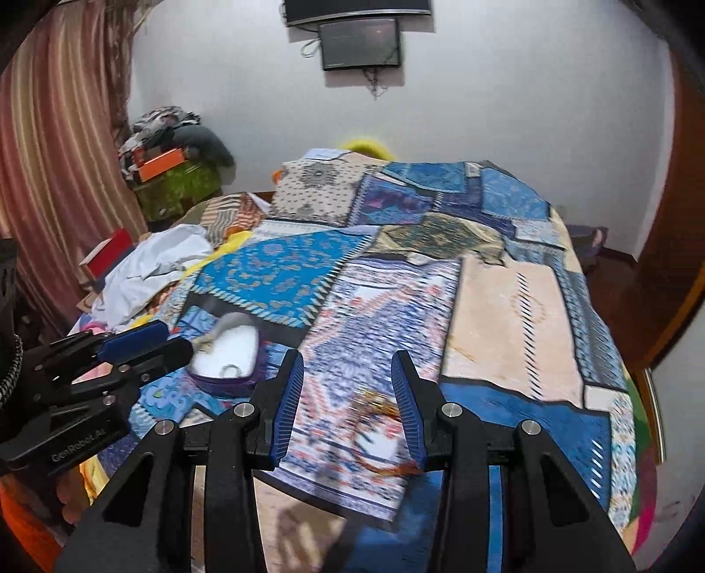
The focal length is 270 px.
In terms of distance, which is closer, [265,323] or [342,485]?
[342,485]

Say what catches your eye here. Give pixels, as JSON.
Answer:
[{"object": "striped curtain", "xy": [53, 176]}, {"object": "silver ring", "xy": [229, 371]}, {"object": "bracelets", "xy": [378, 407]}]

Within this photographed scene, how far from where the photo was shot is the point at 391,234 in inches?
19.51

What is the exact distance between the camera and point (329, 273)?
1.286 ft

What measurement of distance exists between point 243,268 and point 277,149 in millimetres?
1383

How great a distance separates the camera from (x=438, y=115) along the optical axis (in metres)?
1.14

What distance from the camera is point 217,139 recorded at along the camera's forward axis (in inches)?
53.56

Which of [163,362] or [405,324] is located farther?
[405,324]

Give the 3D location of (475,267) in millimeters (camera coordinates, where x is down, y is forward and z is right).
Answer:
(-33, 339, 180)

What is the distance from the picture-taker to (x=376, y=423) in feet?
0.64

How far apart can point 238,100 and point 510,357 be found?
1.81 meters

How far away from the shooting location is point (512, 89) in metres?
0.89

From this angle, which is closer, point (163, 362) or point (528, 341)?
point (163, 362)

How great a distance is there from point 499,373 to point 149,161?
1.74 metres

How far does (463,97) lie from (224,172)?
157.7 centimetres

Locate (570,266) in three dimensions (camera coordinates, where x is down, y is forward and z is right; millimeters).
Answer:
(-55, 437, 495)

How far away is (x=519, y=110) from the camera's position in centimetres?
95.7

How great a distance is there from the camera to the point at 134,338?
5.65 inches
